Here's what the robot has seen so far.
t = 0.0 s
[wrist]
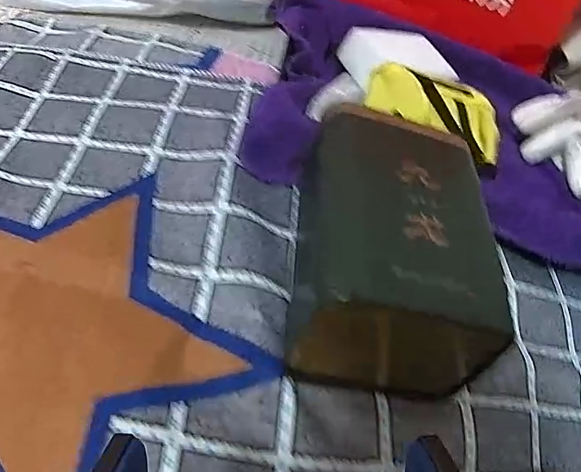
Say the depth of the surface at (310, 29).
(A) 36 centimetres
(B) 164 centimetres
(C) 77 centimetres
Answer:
A
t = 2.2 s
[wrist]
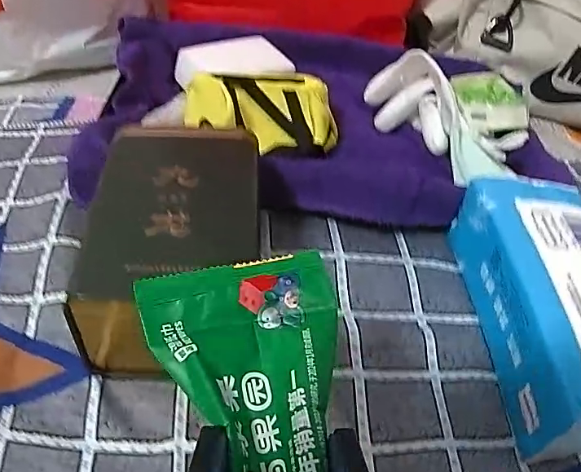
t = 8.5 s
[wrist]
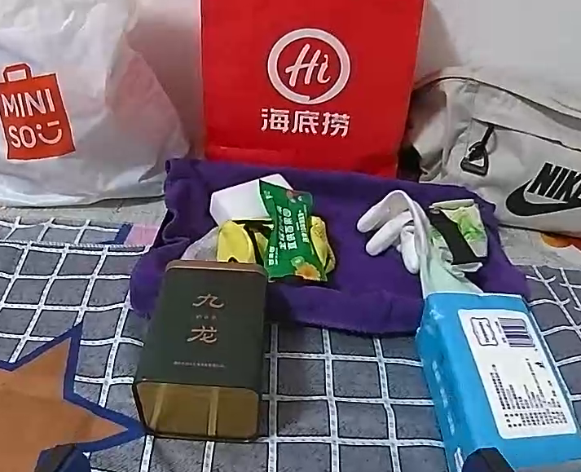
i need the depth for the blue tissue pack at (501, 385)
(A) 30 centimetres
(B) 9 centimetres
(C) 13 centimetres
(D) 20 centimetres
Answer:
A
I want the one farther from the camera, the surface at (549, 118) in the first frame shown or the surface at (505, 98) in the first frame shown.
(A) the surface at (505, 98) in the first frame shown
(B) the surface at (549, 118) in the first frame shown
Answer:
A
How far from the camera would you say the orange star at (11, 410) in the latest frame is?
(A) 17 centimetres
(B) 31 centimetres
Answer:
B
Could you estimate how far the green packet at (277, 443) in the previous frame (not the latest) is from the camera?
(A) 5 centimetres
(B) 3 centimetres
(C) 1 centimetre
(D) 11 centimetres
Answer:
D
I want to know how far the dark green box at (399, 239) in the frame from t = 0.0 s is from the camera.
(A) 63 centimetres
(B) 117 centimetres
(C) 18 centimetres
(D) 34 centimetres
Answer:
C
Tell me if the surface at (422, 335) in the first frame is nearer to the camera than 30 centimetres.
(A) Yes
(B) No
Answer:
A
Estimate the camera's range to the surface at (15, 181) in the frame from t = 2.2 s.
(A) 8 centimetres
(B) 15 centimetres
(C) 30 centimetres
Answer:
C
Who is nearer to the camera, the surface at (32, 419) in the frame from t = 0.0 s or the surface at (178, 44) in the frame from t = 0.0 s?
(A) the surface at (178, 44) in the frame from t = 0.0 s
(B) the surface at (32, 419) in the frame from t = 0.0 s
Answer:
B
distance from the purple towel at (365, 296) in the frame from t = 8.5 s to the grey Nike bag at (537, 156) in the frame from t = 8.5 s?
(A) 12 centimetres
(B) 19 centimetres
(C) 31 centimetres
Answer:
C
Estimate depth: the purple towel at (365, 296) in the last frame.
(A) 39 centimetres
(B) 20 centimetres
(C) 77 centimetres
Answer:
A
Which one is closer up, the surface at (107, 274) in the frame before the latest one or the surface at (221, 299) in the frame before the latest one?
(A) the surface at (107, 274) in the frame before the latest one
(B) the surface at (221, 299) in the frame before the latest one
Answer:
B
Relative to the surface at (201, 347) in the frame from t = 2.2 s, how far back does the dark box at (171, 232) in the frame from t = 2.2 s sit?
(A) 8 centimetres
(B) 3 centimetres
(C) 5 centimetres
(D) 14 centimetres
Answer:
A
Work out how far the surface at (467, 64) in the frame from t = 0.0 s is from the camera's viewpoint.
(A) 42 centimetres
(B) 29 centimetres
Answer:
A
